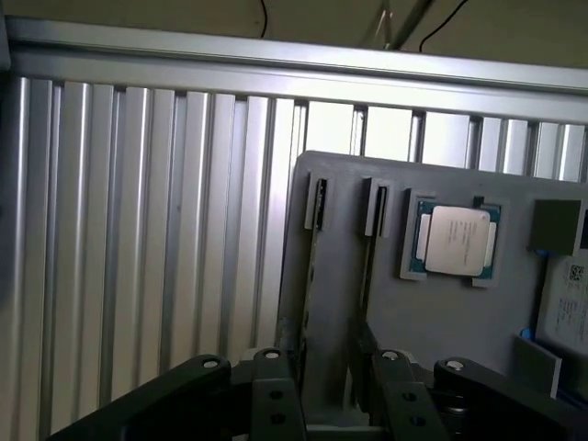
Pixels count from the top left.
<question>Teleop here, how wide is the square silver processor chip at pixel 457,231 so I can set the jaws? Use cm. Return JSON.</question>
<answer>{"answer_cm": 3.8}</answer>
